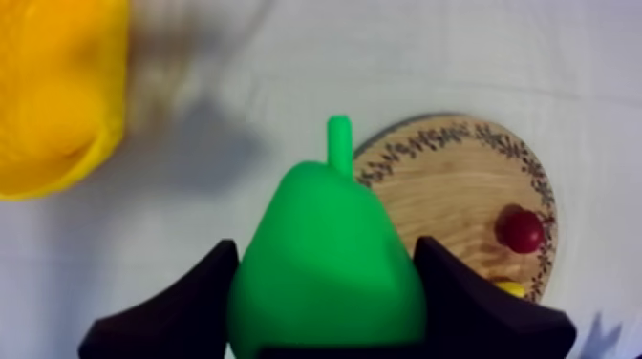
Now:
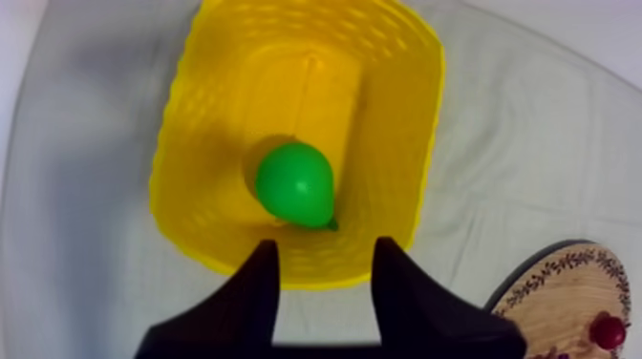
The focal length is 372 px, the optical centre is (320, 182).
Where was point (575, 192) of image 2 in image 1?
[420, 56]
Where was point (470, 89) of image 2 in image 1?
out of view
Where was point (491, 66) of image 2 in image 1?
out of view
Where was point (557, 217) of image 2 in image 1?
[396, 89]
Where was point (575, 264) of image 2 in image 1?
[440, 145]
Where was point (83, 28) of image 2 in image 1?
out of view
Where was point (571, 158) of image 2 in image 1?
[405, 18]
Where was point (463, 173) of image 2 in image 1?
[243, 60]
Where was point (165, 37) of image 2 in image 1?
out of view
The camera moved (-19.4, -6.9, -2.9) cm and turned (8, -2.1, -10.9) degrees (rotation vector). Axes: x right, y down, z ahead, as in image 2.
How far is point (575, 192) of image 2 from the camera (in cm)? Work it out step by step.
Same point in image 1: (420, 56)
Lens distortion: too large to triangulate
Estimated depth ≈ 39.3 cm
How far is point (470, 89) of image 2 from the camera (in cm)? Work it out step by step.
Same point in image 1: out of view, so can't triangulate
Estimated depth ≈ 37.4 cm
